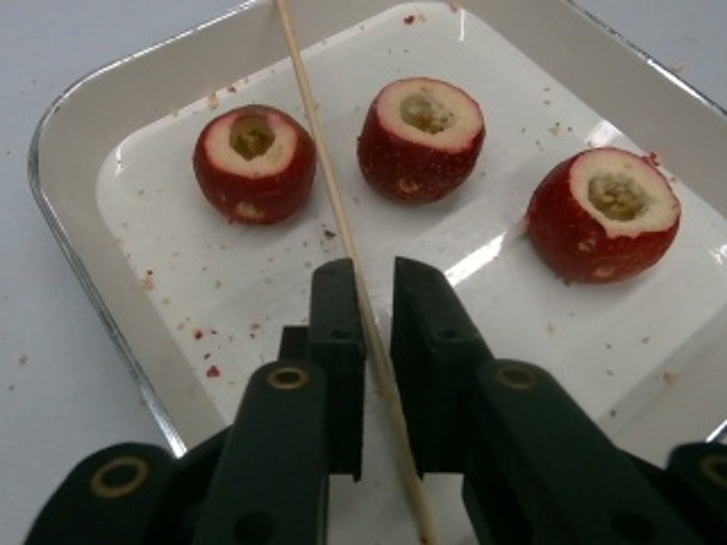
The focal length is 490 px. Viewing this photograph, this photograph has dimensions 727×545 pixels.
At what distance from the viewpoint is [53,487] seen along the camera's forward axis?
0.317 feet

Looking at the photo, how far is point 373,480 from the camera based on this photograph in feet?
0.330

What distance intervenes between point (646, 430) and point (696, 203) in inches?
2.60

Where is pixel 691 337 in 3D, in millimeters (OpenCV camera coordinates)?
(76, 15, 121)

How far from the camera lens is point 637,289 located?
12.6cm

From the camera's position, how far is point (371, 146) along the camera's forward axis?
0.389 feet

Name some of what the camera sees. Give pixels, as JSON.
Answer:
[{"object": "thin wooden skewer", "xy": [319, 146]}]

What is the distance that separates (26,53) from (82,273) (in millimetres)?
100

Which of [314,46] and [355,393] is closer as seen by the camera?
[355,393]

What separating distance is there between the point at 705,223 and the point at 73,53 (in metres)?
0.191

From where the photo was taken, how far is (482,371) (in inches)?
2.71

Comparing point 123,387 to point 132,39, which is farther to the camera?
point 132,39

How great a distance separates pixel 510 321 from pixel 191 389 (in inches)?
2.90

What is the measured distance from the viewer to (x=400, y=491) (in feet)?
0.328

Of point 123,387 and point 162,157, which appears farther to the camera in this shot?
point 162,157

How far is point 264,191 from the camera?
0.363 ft

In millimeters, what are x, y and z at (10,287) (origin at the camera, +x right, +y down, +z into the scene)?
(-87, 4, 114)

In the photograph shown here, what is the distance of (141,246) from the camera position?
0.119 m
